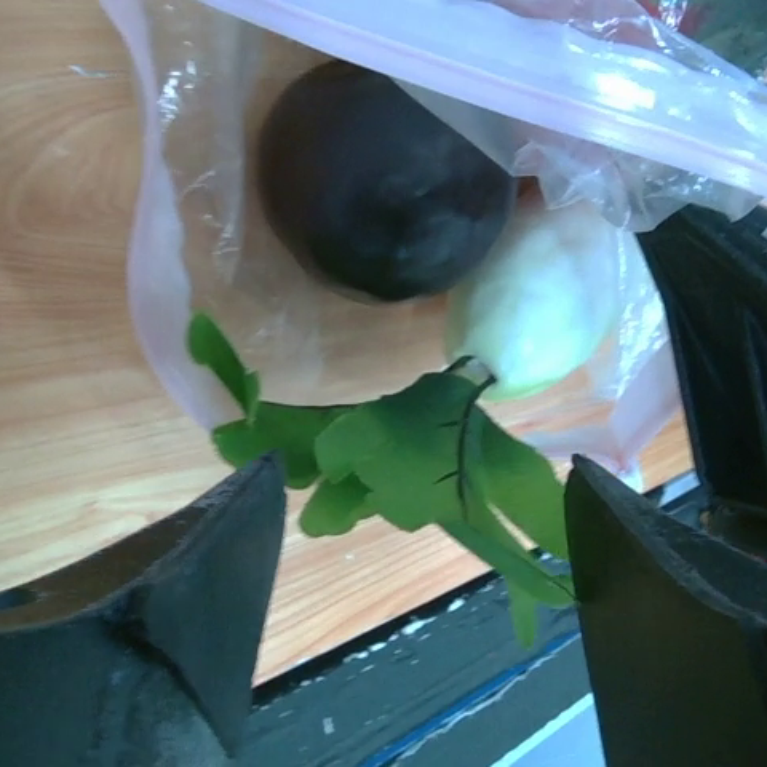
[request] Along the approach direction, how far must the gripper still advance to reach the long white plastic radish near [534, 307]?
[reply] 2.1 in.
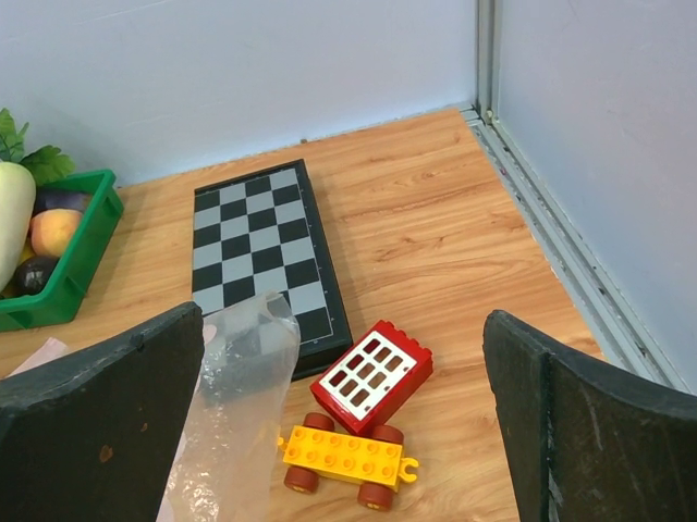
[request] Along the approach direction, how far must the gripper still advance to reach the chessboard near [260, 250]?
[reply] 10.7 in.
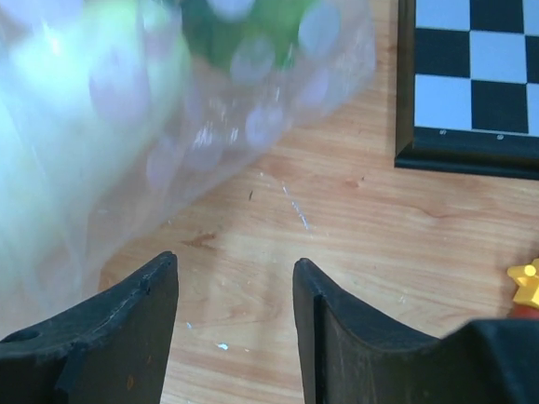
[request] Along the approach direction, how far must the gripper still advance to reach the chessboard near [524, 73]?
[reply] 6.0 in.
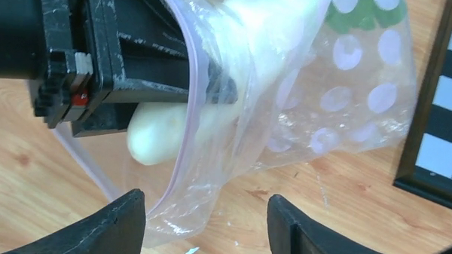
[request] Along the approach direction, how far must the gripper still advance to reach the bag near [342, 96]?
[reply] 6.1 in.
